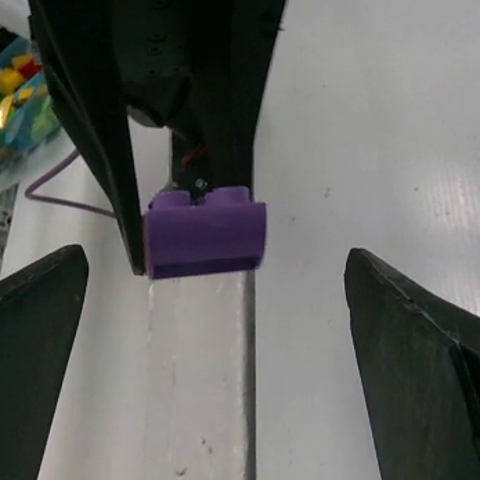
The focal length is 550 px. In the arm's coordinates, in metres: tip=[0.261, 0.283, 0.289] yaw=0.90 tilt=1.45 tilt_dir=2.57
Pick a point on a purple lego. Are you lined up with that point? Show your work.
Purple lego: pixel (205, 235)
Where the gripper would land if it went straight down: (214, 256)
Error right in the image ≈ 0.005 m
Error up in the image ≈ 0.002 m
Image right, in the arm's axes = (cos(yaw), sin(yaw)) = (cos(0.90), sin(0.90)) = (0.622, 0.783)
Image up, in the arm's axes = (-sin(yaw), cos(yaw)) = (-0.783, 0.622)
Move = error right × image right + error up × image up = 0.005 × (0.622, 0.783) + 0.002 × (-0.783, 0.622) = (0.002, 0.005) m
New position = tip + move = (0.261, 0.283) + (0.002, 0.005) = (0.263, 0.288) m
Length of the move = √(0.002² + 0.005²) = 0.005 m
Lined up (within 0.02 m)? 0.005 < 0.02, so yes
